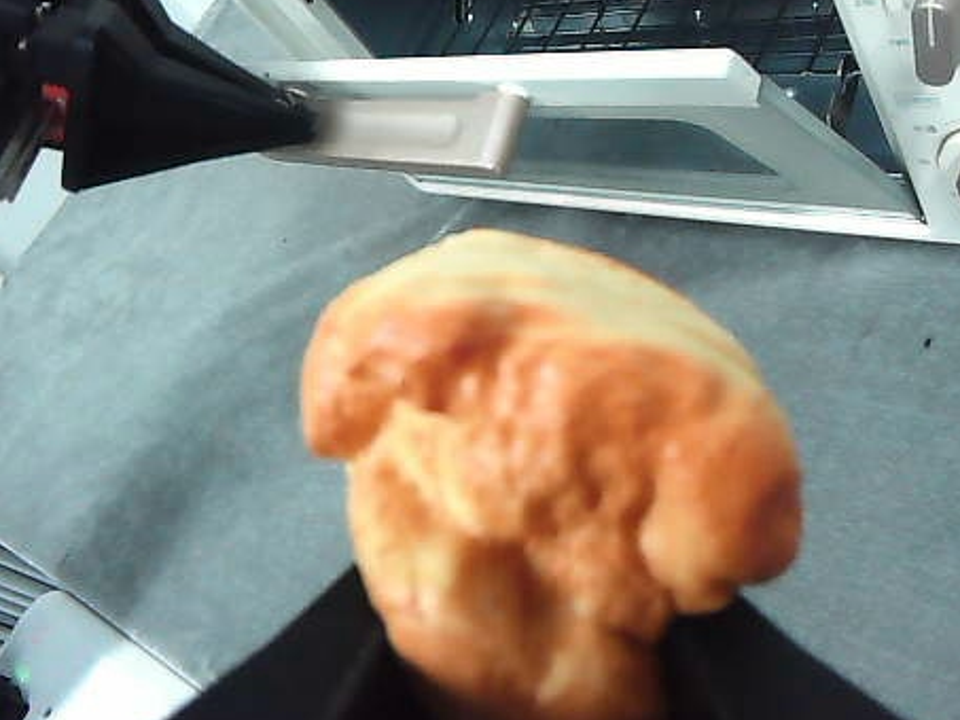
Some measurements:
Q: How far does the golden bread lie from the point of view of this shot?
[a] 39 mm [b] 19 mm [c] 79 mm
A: [c]
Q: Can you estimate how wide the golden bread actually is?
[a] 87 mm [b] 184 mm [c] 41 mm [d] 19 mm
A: [c]
